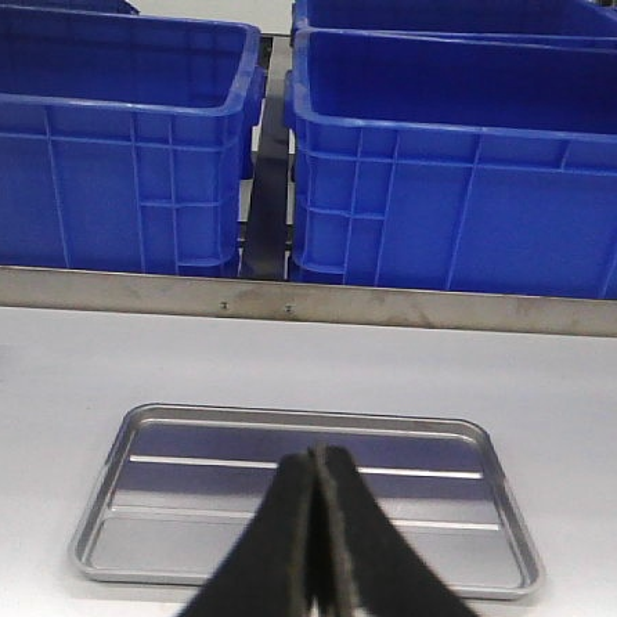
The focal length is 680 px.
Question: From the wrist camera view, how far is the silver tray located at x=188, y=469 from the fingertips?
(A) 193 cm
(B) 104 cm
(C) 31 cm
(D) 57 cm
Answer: C

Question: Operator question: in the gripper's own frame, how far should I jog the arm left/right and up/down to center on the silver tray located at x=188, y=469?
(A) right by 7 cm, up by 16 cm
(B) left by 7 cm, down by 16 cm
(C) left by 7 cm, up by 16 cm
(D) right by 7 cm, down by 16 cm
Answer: B

